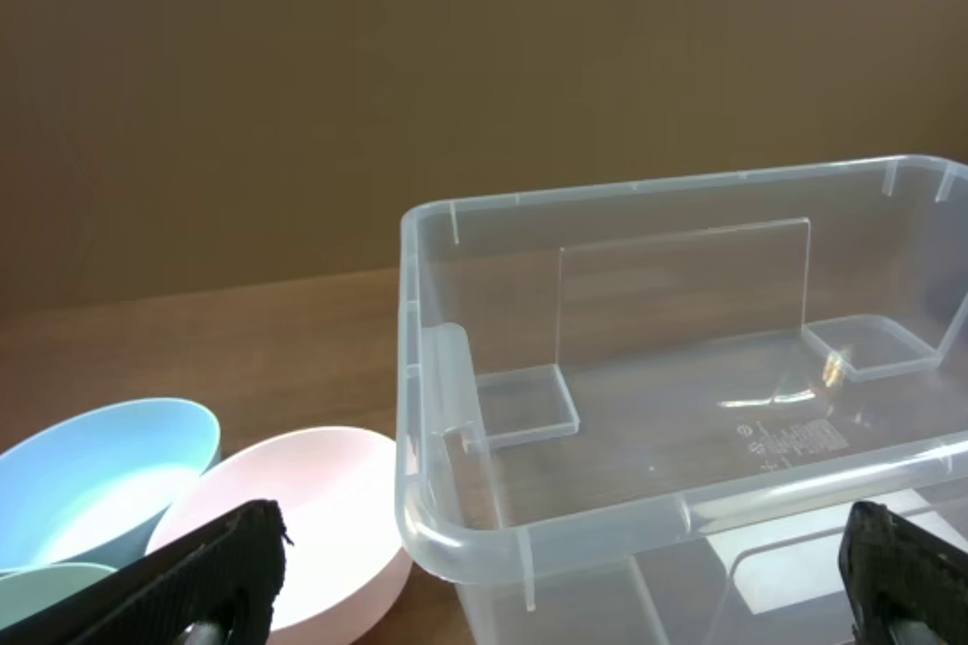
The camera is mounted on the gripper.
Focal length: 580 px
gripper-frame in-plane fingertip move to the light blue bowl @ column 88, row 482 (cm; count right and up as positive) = [-27.6, -15.6]
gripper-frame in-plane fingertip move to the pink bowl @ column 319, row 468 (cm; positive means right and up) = [-13.2, -13.4]
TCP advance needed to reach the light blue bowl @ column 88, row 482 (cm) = 18.6
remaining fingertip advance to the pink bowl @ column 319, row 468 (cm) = 17.4
